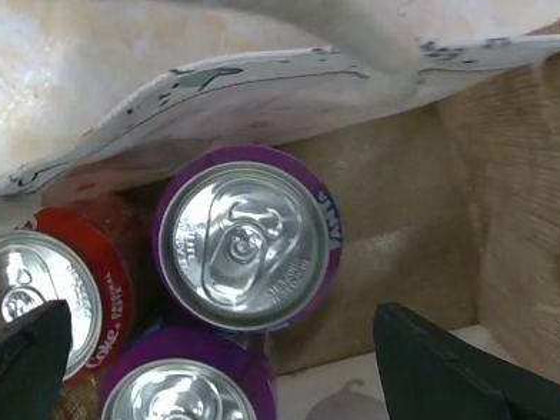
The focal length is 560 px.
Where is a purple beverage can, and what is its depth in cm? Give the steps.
Pixel: (247, 239)
Endpoints: (152, 238), (343, 238)
Size in the image = 343 − 152 = 191 px
True size ≈ 6.2 cm
Depth = focal length × true size / size in the image = 560 × 6.2 / 191 = 18.2 cm
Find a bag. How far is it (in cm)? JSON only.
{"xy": [419, 120], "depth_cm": 27.9}
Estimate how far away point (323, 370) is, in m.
0.291
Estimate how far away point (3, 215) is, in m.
0.155
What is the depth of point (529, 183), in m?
0.177
